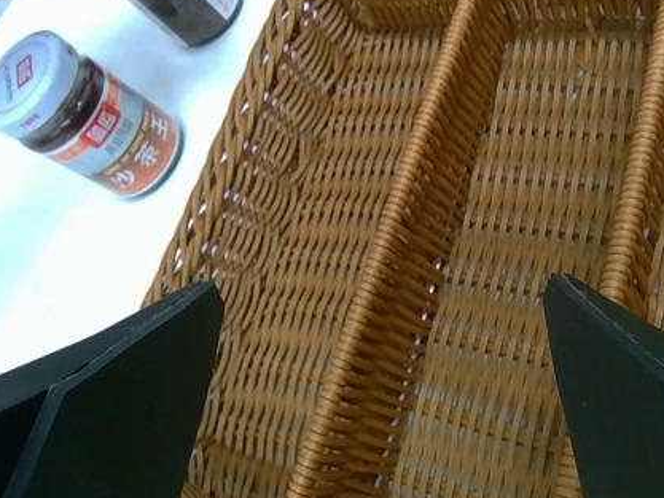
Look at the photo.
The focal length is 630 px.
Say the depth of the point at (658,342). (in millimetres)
The camera is 94mm from the point at (658,342).

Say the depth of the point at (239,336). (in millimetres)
About 313mm from the camera.

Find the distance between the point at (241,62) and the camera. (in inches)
About 16.1in from the camera.

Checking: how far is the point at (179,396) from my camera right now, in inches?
It's 5.0in away.

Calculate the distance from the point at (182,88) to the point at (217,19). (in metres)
It comes to 0.052m.

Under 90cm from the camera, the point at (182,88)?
yes

